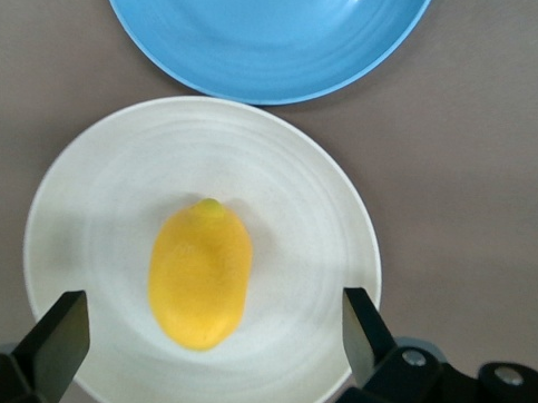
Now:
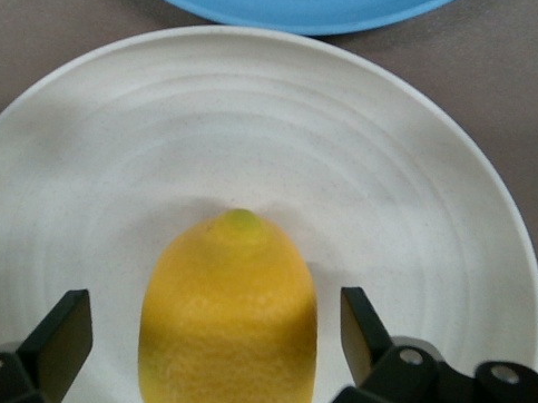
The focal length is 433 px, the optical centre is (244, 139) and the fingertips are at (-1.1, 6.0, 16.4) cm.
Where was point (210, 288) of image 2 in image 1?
[190, 237]
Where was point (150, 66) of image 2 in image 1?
[165, 114]
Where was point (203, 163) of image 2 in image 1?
[193, 171]
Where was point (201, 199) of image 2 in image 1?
[190, 194]
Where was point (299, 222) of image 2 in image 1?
[249, 212]
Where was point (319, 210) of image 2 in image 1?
[262, 205]
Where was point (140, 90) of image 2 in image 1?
[158, 126]
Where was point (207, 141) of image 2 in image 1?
[196, 159]
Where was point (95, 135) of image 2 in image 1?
[129, 151]
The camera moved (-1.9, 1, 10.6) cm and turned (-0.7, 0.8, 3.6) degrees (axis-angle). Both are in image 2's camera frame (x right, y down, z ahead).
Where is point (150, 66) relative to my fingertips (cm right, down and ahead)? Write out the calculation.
Same point in image 1: (165, 114)
Lens distortion: small
Corrected for the turn = (165, 114) rotated by (0.7, -0.8, -3.6) degrees = (157, 114)
Disparity in y = 114 - 66 = 48 px
Pixels from centre = 114 - 139 = -25 px
Depth = (focal length * move down - pixels from centre * move ahead) / disparity = (433 * 1 - (-25) * 10.6) / 48 = (433 - (-265)) / 48 = 698 / 48 = 14.5 cm
Right of the camera = (x - centre x) * depth / focal length = (150 - 244) * 14.5 / 433 = -3.1 cm
Down from the camera = (y - centre y) * depth / focal length = (66 - 139) * 14.5 / 433 = -2.4 cm
From the fingertips = (right, down, depth) - fingertips = (-3.1, -2.4, 14.5) - (-1.1, 6.0, 16.4) = (-2.0, -8.4, -1.9) cm
Between the fingers? no
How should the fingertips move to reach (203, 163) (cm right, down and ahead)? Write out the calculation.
Same point in image 1: (193, 171)
Lens distortion: small
Corrected for the turn = (193, 171) rotated by (0.7, -0.8, -3.6) degrees = (189, 169)
Disparity in x = 189 - 203 = -14 px
Pixels from centre = 189 - 244 = -55 px
Depth = (focal length * move right - pixels from centre * move ahead) / disparity = (433 * (-1.9) - (-55) * 10.6) / (-14) = (-822.7 - (-583)) / (-14) = -239.7 / (-14) = 17.1 cm
Right of the camera = (x - centre x) * depth / focal length = (203 - 244) * 17.1 / 433 = -1.6 cm
Down from the camera = (y - centre y) * depth / focal length = (163 - 139) * 17.1 / 433 = 0.9 cm
From the fingertips = (right, down, depth) - fingertips = (-1.6, 0.9, 17.1) - (-1.1, 6.0, 16.4) = (-0.5, -5.1, 0.7) cm
Between the fingers? no
